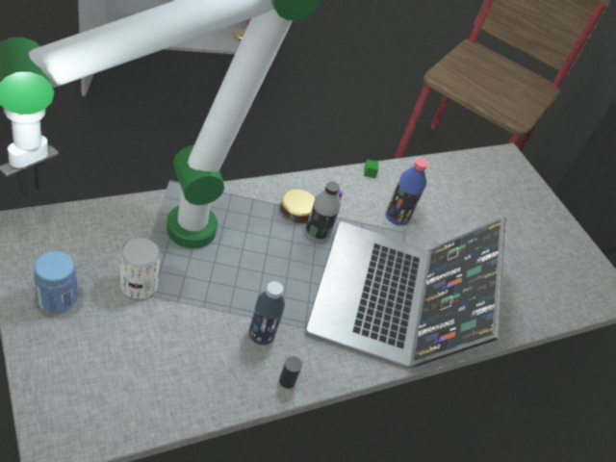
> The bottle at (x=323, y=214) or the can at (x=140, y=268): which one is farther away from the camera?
The bottle.
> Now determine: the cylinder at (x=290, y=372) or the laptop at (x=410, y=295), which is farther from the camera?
The laptop.
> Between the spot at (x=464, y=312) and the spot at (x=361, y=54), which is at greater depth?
The spot at (x=361, y=54).
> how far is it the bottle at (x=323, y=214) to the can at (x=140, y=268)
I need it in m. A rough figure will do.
About 0.4 m.
